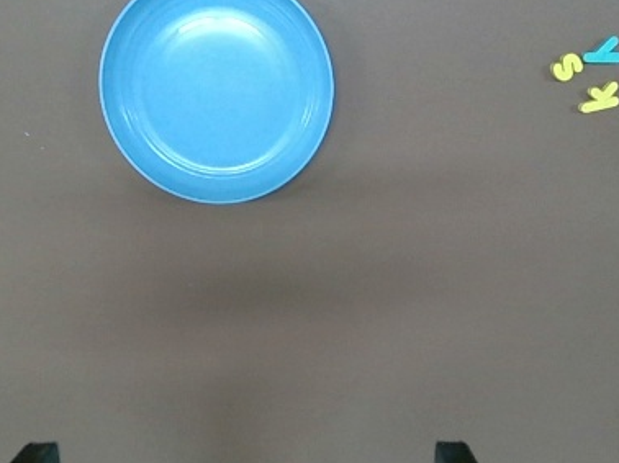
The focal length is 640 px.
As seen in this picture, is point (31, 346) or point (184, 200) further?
point (31, 346)

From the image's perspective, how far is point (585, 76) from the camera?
1.839 ft

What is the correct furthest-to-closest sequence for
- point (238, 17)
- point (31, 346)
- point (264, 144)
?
point (31, 346)
point (264, 144)
point (238, 17)

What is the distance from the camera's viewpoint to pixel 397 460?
0.677 metres

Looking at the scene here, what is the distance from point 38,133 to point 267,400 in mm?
340

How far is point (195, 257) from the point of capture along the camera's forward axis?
0.599m

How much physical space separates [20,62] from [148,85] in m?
0.113

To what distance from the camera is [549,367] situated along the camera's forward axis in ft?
2.130

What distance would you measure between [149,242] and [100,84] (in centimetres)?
15.4

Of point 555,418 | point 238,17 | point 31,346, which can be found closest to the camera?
point 238,17

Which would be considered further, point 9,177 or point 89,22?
point 9,177

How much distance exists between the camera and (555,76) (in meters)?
0.559

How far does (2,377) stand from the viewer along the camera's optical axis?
0.631 metres

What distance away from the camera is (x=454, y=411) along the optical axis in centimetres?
66.1

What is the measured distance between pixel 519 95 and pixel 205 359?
387mm

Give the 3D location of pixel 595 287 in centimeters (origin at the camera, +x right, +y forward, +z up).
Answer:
(27.7, 62.4, -5.4)

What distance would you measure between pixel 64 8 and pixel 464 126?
1.187 feet

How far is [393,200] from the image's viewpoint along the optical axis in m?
0.589

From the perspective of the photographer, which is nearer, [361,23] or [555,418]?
[361,23]

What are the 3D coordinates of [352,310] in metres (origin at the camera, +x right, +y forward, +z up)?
(0.042, 0.622, -0.076)

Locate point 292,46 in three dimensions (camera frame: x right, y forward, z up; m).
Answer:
(-0.015, 0.534, 0.157)

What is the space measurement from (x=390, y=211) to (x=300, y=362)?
0.580 ft

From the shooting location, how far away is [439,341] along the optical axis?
0.635 m
